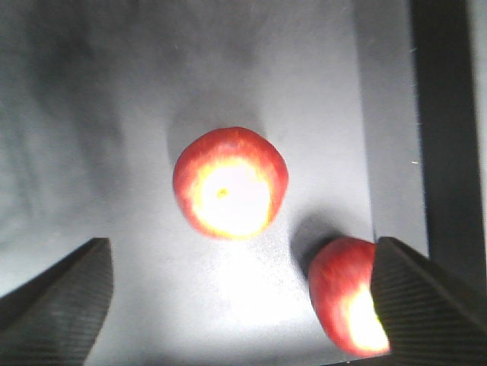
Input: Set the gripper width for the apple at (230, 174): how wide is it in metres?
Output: 0.067 m
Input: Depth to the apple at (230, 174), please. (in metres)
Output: 0.217 m
